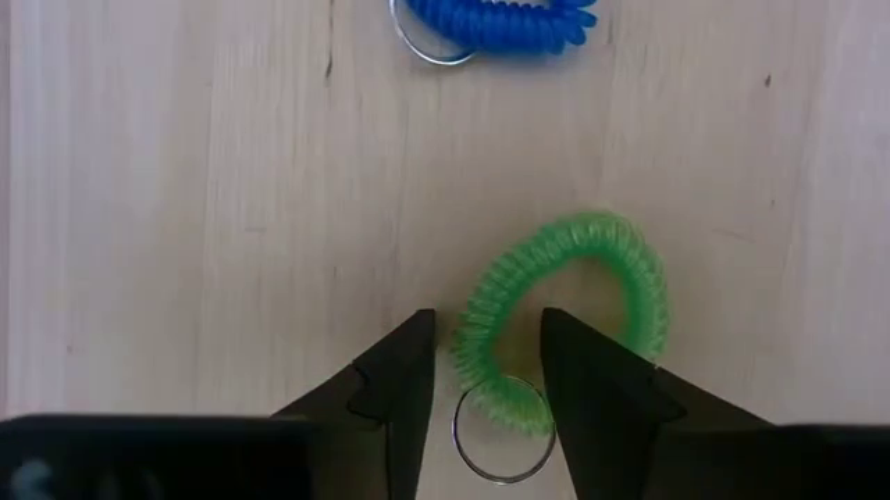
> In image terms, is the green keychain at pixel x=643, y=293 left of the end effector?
no
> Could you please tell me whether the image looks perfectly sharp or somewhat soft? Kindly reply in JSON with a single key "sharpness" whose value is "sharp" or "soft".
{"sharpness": "soft"}
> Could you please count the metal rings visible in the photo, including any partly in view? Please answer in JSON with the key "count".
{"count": 2}
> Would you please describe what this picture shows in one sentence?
A dark two-fingered gripper is positioned over a green coiled loop with a metal ring on a pale wooden surface, with a similar blue coil partly visible at the top.
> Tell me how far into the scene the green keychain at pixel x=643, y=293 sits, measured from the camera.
4 in
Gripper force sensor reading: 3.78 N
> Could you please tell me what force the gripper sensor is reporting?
The gripper force sensor is reporting 3.78 N.
